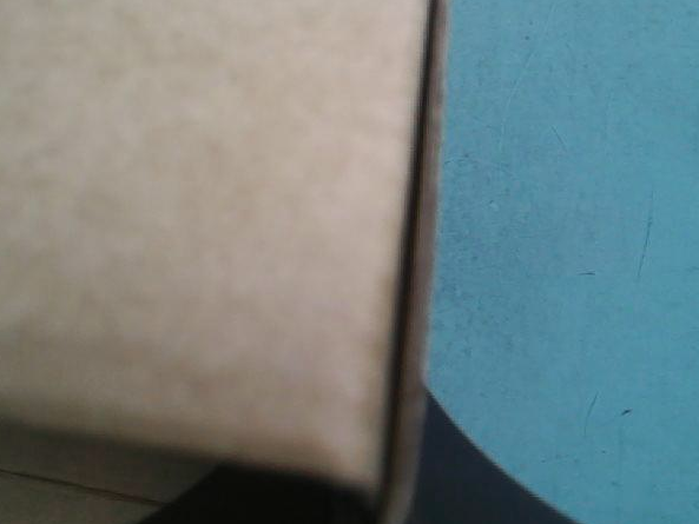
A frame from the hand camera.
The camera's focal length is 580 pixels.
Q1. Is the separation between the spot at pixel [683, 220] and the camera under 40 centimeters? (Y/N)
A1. Y

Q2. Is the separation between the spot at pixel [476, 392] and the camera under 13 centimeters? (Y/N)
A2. N

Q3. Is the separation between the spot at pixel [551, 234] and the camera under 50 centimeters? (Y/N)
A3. Y

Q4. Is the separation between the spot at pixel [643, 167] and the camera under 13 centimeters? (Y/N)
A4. N

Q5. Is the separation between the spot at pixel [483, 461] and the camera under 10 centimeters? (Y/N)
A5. Y

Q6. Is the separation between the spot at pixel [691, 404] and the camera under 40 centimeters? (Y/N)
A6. Y

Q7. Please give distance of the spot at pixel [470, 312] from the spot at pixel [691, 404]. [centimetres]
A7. Approximately 9.1 centimeters.

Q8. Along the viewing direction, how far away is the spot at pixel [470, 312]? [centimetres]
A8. Somewhere near 24.3 centimeters.

